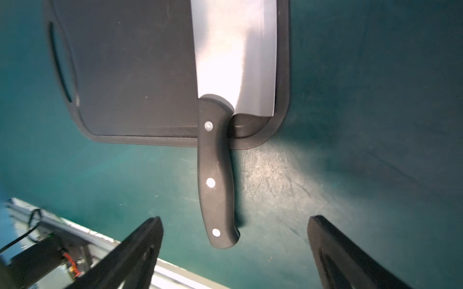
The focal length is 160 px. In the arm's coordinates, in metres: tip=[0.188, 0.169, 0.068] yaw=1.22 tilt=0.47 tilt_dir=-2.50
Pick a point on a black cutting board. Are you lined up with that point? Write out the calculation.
Black cutting board: at (138, 75)
Spot straight below the gripper: (258, 185)
Offset right in the picture ≈ -0.136 m
Offset up in the picture ≈ 0.098 m
Picture right, in the arm's axes = (cos(yaw), sin(yaw)) = (cos(1.22), sin(1.22)) = (0.344, 0.939)
Picture up, in the arm's axes = (-sin(yaw), cos(yaw)) = (-0.939, 0.344)
Move = offset right × picture right + offset up × picture up = -0.136 × (0.344, 0.939) + 0.098 × (-0.939, 0.344) = (-0.139, -0.094) m
Target = tip + move = (0.188, 0.169) + (-0.139, -0.094) = (0.049, 0.075) m
Distance to move = √((-0.139)² + (-0.094)²) = 0.168 m
Lined up (within 0.02 m)? 0.168 ≥ 0.02, so no
